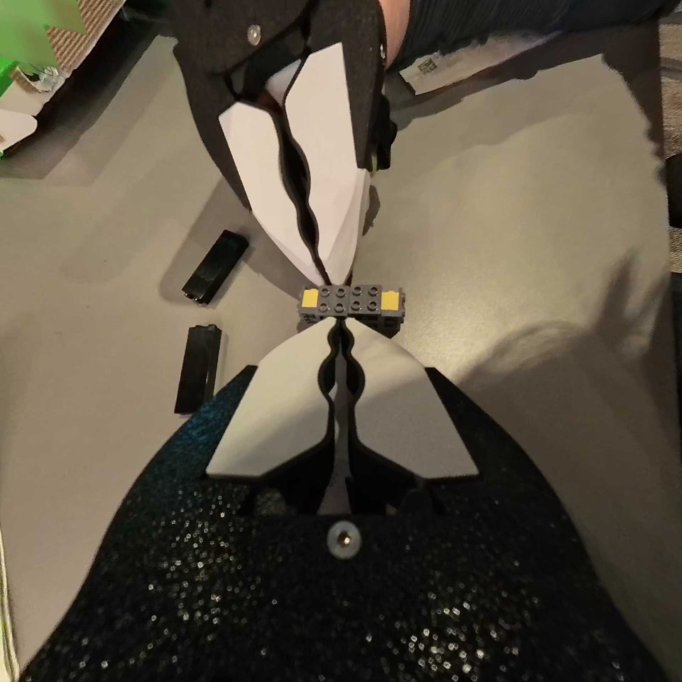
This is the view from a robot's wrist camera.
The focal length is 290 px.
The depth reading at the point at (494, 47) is 212 millimeters.
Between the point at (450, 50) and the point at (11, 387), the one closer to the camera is the point at (11, 387).
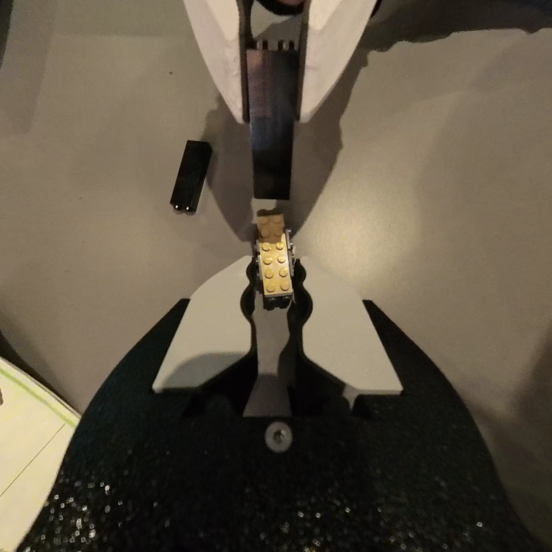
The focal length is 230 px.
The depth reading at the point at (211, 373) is 66 millimeters.
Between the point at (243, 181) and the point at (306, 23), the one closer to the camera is the point at (306, 23).
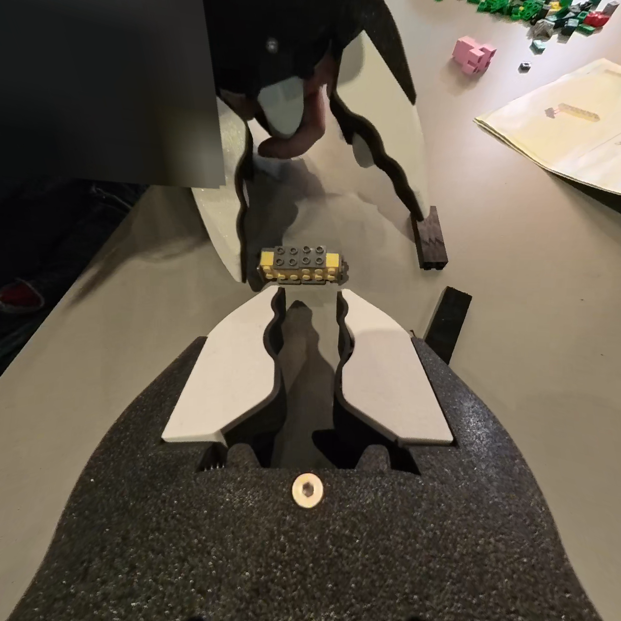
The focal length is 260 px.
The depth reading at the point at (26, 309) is 226 millimeters.
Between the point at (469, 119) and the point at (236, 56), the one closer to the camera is the point at (236, 56).
